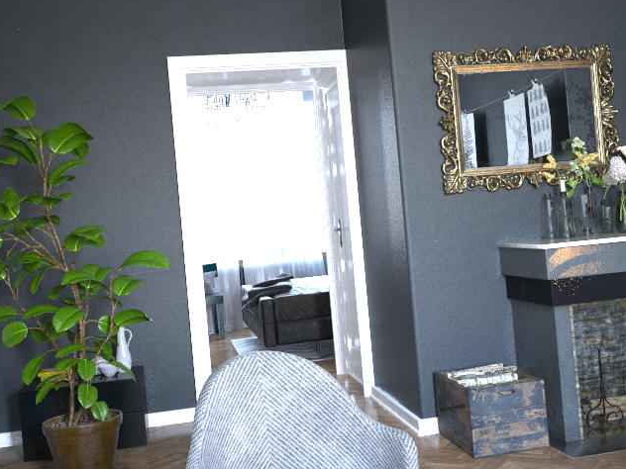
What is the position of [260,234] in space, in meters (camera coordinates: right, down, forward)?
(-0.59, -0.01, 10.19)

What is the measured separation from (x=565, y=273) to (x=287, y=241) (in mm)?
6311

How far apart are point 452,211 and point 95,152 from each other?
2264 millimetres

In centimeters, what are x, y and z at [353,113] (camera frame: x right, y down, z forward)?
(26, -78, 565)

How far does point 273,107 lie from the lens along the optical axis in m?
10.3

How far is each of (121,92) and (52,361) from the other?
66.7 inches

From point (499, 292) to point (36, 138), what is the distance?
254 cm

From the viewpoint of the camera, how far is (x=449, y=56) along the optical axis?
4.66 metres

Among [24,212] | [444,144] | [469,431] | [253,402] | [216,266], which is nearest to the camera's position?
[253,402]

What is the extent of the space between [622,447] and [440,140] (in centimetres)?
179

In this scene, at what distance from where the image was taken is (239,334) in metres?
9.75

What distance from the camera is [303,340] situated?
7.46 metres

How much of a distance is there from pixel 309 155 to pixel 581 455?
7.20 meters

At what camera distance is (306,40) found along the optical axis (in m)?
5.70

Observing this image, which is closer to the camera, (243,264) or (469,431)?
(469,431)

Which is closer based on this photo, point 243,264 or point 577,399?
point 577,399

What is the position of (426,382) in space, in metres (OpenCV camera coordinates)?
(0.60, 0.79, 4.66)

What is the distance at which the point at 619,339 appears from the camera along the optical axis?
4797mm

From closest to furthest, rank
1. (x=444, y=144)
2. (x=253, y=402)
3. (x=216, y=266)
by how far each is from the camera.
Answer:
(x=253, y=402) < (x=444, y=144) < (x=216, y=266)

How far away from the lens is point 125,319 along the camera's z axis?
14.4 feet

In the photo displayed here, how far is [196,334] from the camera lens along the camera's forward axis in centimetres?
556

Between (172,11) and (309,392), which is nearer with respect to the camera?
(309,392)

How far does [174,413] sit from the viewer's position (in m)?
5.55
